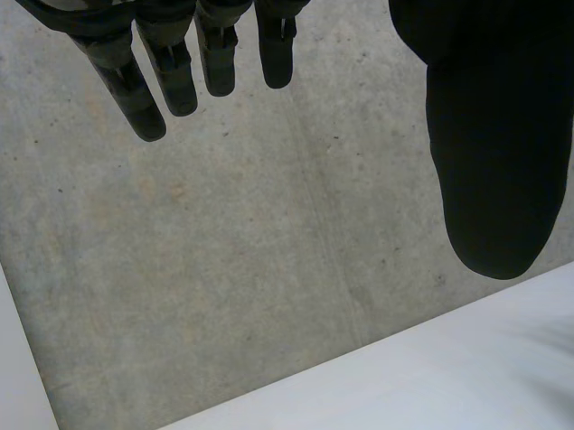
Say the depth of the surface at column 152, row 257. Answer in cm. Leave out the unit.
65.3
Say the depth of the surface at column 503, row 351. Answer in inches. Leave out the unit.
22.0
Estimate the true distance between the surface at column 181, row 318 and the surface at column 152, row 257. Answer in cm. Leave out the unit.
12.7
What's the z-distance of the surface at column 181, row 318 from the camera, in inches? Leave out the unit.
26.0
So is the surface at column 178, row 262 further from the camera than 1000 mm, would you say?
No.
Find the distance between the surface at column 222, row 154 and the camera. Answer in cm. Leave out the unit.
67.7
